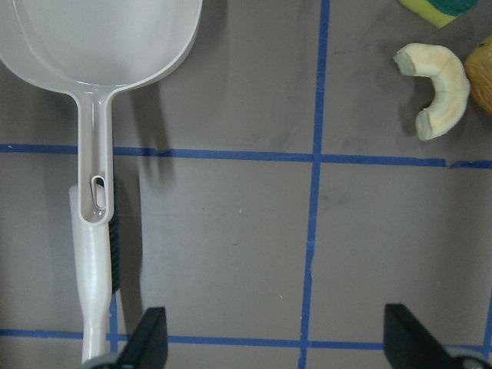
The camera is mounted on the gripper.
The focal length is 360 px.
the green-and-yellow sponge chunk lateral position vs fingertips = 189 millimetres to the right
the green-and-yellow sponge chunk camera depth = 382 millimetres
